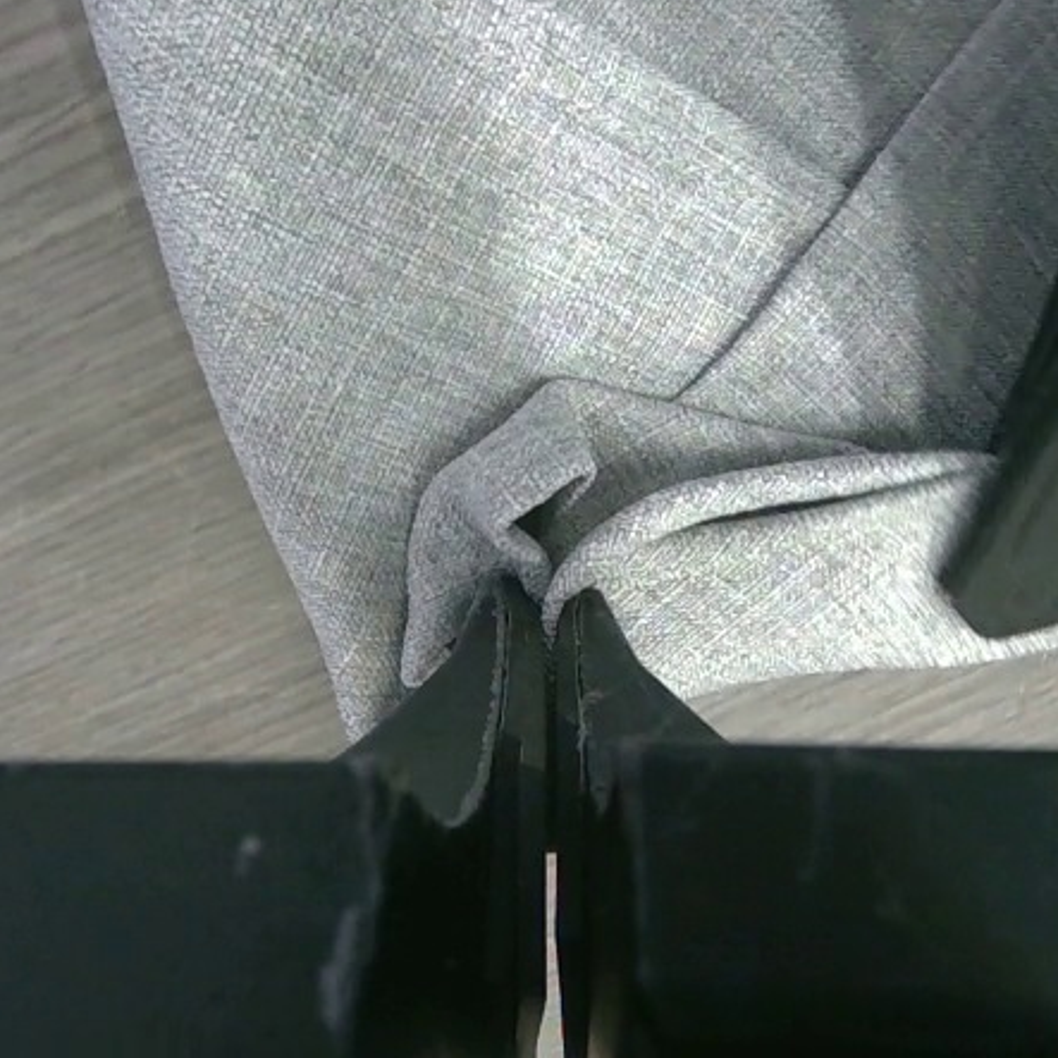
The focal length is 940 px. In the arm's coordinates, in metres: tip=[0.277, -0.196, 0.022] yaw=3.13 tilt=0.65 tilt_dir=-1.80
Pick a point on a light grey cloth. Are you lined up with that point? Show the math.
Light grey cloth: pixel (610, 247)
Where the gripper would land if lowered straight down: (538, 584)
Offset right in the image ~ 0.010 m
Offset up in the image ~ 0.055 m
Image right, in the arm's axes = (cos(yaw), sin(yaw)) = (cos(3.13), sin(3.13)) = (-1.000, 0.012)
Image up, in the arm's axes = (-sin(yaw), cos(yaw)) = (-0.012, -1.000)
Move = offset right * image right + offset up * image up = 0.010 * (-1.000, 0.012) + 0.055 * (-0.012, -1.000) = (-0.011, -0.055) m
Goal = tip + move = (0.277, -0.196) + (-0.011, -0.055) = (0.266, -0.251) m
Distance to move = sqrt((-0.011)**2 + (-0.055)**2) = 0.056 m
Lined up (within 0.02 m)? 0.056 >= 0.02, so no
